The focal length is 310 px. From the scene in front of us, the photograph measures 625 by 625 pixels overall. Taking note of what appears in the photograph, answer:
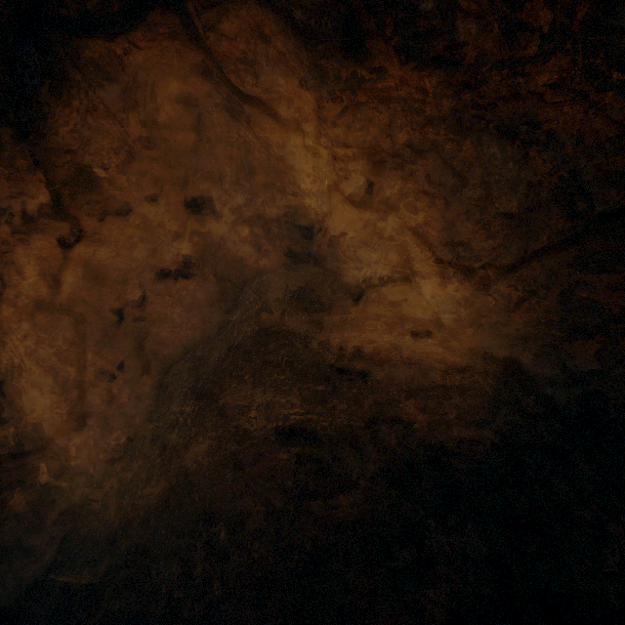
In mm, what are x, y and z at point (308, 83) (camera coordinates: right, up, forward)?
(-39, 2045, 2791)

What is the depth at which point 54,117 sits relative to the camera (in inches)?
118

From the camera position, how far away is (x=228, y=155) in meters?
4.30

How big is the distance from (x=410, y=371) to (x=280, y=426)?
1422 mm

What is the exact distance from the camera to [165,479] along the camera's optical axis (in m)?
3.21

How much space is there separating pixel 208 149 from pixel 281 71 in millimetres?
1711

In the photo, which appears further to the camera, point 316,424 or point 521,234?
point 316,424

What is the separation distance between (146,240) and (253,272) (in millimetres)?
1764

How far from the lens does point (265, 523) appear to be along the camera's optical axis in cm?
253

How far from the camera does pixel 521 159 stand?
2441 mm

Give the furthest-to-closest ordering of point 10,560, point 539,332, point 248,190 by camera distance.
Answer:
1. point 248,190
2. point 10,560
3. point 539,332

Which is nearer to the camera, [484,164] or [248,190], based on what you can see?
[484,164]

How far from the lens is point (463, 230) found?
9.70 feet

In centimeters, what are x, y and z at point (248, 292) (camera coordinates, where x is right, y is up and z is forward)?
(-103, 32, 502)

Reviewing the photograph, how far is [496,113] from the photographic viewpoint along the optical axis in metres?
2.32

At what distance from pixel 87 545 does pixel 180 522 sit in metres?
1.02

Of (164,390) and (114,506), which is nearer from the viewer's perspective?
(114,506)

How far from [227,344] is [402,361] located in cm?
242

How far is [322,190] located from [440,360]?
2457 millimetres

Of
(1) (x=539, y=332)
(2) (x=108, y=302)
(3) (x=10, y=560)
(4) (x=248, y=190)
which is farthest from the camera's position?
(4) (x=248, y=190)

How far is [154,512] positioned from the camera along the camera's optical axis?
303 cm

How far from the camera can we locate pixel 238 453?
313cm

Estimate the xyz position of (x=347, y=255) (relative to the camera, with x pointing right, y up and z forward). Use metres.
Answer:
(0.47, 0.78, 4.26)
